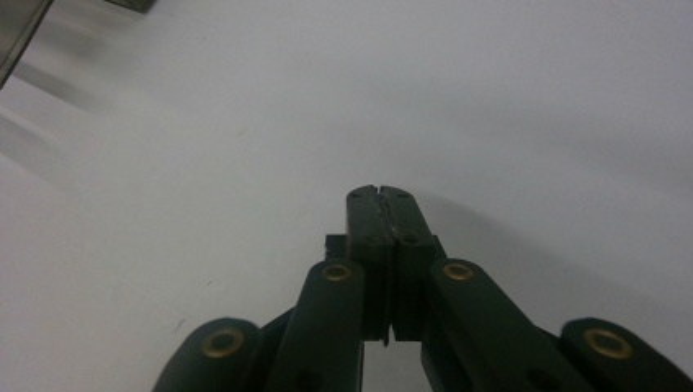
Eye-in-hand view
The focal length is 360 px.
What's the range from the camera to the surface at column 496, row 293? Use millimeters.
65mm
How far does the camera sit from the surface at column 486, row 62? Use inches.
5.4in
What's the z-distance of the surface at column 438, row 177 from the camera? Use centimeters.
12.7cm
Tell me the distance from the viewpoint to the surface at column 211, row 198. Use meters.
0.148m
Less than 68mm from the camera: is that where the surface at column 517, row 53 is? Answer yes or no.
no
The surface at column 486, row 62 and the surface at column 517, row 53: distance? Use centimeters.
1.2cm
